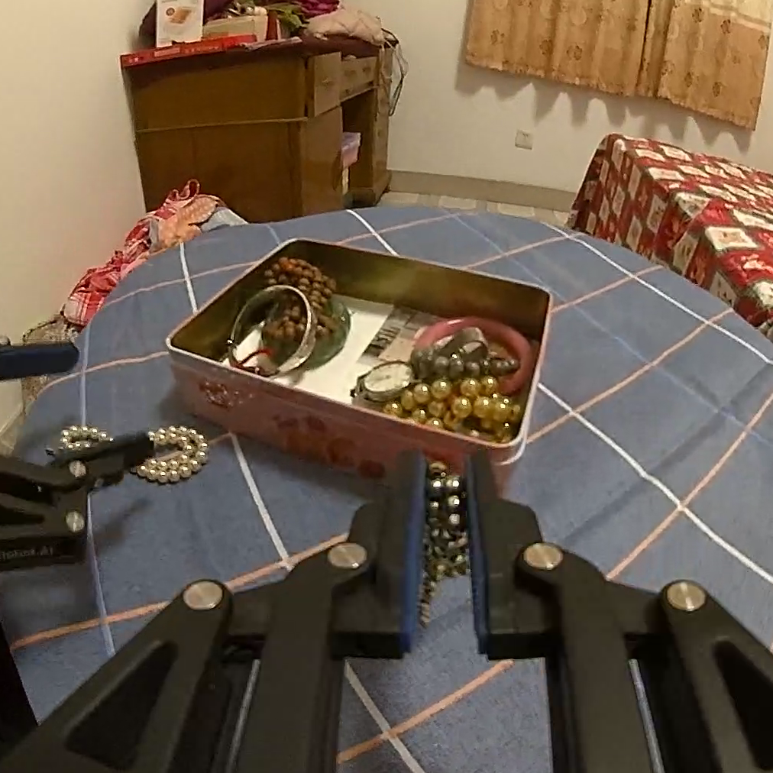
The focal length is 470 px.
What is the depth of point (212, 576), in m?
0.173
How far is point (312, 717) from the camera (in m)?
0.041
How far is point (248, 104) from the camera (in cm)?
105.1
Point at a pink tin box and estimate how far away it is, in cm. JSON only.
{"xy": [345, 435], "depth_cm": 21.4}
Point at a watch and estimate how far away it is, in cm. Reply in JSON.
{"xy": [387, 380], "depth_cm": 26.7}
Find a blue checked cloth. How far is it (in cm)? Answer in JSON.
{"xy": [684, 452], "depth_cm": 25.2}
